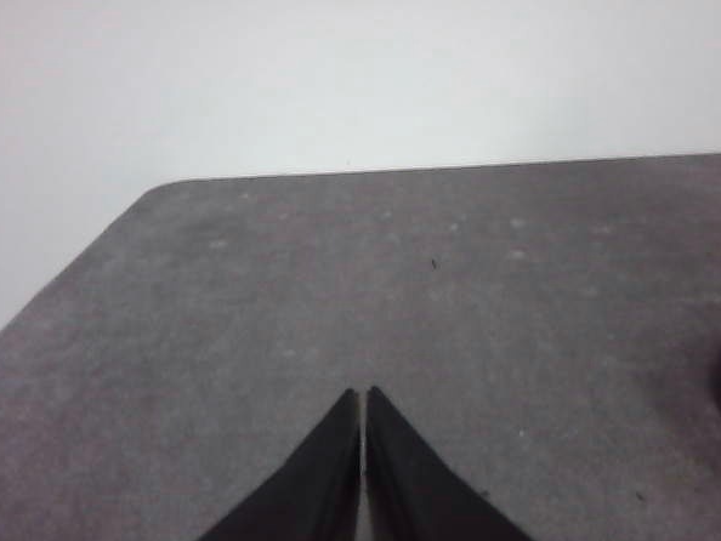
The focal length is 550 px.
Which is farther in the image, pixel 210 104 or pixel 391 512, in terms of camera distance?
pixel 210 104

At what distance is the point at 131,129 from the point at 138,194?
0.285 feet

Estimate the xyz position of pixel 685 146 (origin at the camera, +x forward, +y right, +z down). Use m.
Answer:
(0.710, 0.417, -0.160)

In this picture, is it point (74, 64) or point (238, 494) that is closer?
point (238, 494)

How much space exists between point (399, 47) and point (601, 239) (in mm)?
329

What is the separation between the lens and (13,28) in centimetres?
64.8

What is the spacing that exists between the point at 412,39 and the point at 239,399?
0.491m

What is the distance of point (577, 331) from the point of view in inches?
15.20

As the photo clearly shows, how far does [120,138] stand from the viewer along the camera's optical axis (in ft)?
2.311

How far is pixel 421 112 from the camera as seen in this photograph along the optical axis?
0.690 m

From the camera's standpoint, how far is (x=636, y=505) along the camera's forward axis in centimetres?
25.9

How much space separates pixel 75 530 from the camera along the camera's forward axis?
26.3 cm

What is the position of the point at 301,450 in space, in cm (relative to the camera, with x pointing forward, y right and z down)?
(9.3, -1.0, 3.0)

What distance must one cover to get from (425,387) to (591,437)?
9.7 cm

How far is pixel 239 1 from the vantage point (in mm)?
638

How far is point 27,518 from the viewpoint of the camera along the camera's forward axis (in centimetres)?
27.0

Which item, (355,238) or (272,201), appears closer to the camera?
(355,238)

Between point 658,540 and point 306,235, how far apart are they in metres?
0.395

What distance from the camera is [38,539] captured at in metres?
0.259

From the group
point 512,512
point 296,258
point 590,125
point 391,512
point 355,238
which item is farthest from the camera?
point 590,125

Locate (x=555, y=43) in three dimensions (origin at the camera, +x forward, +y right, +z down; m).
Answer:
(0.654, 0.230, -0.269)

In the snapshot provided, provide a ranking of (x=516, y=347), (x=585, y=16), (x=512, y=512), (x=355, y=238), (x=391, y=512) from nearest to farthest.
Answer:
(x=391, y=512) < (x=512, y=512) < (x=516, y=347) < (x=355, y=238) < (x=585, y=16)

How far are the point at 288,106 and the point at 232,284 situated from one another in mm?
305
